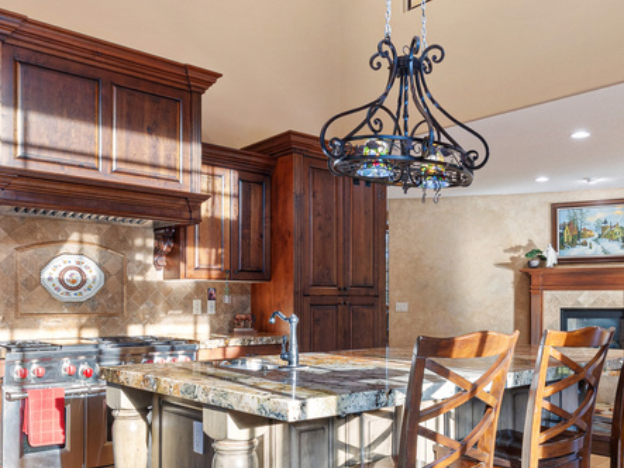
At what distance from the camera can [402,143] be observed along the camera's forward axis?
2.52m

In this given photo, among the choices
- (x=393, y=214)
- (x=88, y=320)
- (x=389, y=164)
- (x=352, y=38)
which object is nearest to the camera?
(x=389, y=164)

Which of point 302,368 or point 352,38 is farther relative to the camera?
point 352,38

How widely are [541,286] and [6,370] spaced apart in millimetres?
5850

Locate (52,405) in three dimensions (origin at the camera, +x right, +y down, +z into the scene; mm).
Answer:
(-1474, 995, 3728)

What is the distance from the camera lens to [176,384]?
2077 mm

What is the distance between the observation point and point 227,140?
5.62m

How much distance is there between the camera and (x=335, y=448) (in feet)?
7.23

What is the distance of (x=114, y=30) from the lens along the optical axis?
5021mm

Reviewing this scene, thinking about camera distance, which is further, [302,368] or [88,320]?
[88,320]

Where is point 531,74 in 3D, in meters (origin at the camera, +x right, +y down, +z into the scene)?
(1.53, -1.08, 4.49)

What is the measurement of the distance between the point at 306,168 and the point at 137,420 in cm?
302

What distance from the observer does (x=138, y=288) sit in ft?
15.8

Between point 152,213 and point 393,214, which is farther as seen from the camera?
point 393,214

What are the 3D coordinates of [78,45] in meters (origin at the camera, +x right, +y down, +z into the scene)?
(-1.36, -1.08, 4.06)

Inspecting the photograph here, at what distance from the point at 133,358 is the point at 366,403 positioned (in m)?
2.54

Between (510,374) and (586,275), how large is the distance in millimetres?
5221

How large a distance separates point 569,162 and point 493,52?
1.83 meters

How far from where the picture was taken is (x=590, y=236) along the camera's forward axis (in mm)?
7325

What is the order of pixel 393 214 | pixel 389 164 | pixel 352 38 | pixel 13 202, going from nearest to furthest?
1. pixel 389 164
2. pixel 13 202
3. pixel 352 38
4. pixel 393 214

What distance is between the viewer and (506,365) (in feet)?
6.10

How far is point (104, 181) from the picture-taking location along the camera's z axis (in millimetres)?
4074

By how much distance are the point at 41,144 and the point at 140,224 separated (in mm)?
1038
